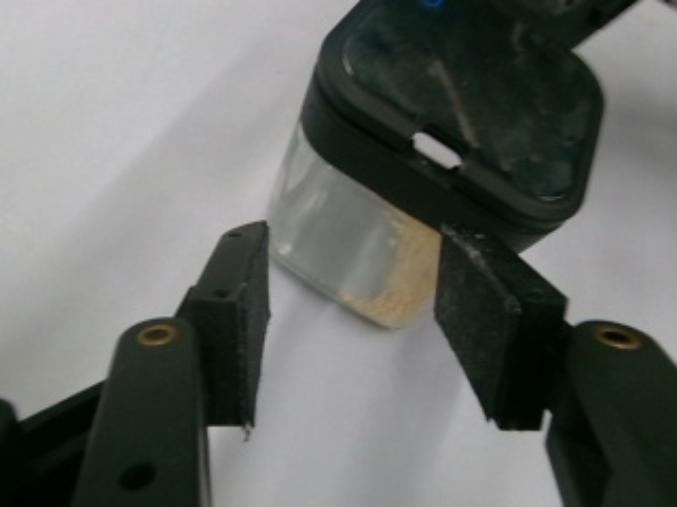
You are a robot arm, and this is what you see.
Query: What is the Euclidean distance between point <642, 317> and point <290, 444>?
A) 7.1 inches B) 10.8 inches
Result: A
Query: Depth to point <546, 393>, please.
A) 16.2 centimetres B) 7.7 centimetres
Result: B
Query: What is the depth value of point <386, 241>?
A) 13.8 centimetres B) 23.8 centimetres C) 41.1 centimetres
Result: A
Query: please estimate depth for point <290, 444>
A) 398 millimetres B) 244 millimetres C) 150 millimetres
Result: C
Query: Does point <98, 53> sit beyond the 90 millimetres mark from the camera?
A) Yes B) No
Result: A
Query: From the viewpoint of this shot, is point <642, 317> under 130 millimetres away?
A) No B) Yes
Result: A
